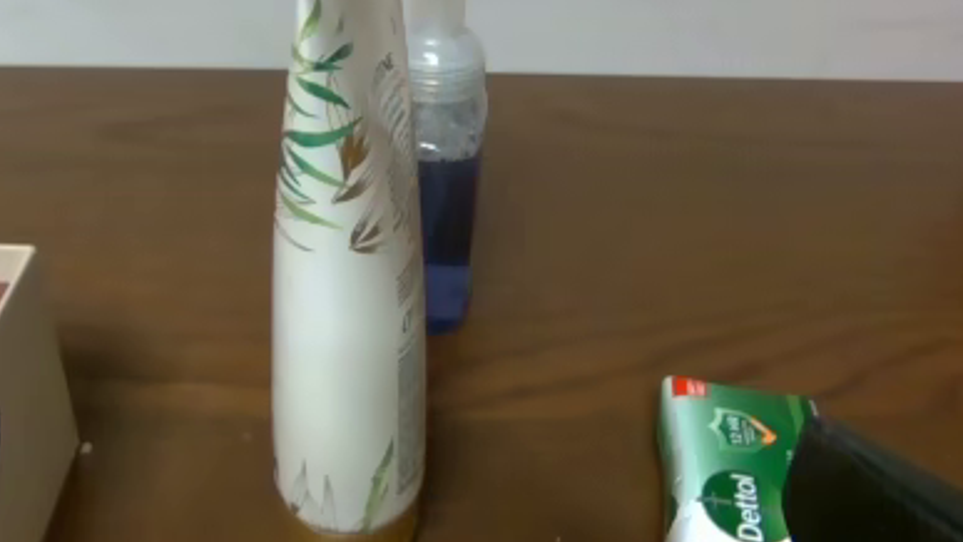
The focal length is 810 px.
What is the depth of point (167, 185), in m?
0.466
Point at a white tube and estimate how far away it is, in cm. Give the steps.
Position in the image: (347, 287)
Edges: (274, 227), (419, 227)
Span in pixels = 419 - 274 = 145 px
Physical span ≈ 3.8 cm
Distance from the camera = focal length × physical span / span in pixels = 810 × 3.8 / 145 = 21.2 cm
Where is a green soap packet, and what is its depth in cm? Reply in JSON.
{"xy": [740, 533], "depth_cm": 25.1}
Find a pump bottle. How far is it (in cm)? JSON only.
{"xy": [444, 212], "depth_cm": 33.5}
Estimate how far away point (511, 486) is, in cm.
29.7
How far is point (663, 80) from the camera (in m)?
0.622
